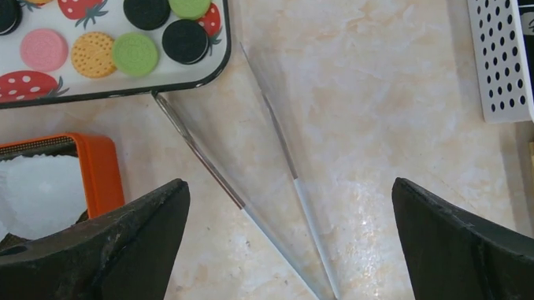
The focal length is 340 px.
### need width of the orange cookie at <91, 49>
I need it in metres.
The orange cookie at <91, 49>: about 0.043 m.

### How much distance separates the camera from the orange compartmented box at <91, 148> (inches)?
Estimated at 12.2 in.

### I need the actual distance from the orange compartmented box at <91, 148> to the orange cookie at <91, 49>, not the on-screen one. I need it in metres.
The distance is about 0.113 m.

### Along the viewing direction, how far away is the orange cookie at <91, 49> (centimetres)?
35.1 cm.

